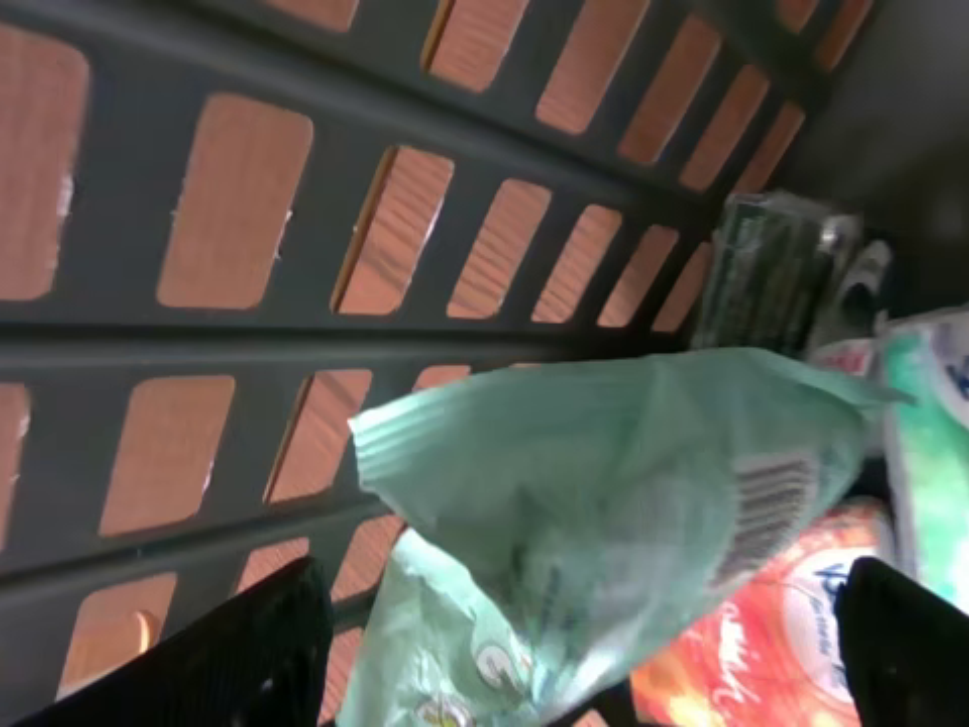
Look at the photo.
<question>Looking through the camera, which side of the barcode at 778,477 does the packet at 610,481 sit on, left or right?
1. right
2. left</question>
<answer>2</answer>
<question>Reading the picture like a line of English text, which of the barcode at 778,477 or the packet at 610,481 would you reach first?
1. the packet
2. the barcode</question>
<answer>1</answer>
